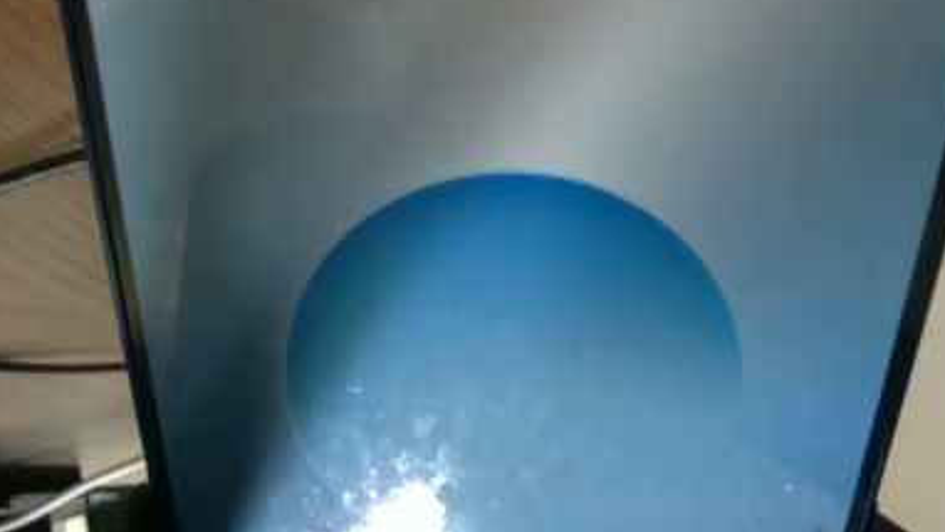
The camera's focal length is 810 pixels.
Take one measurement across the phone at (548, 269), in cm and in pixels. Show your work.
Physical size ≈ 7.7 cm
Endpoints: (112, 269), (936, 269)
Size in pixels = 936 - 112 = 824 px
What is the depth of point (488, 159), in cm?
7.1
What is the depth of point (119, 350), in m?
0.378
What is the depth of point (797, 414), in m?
0.079
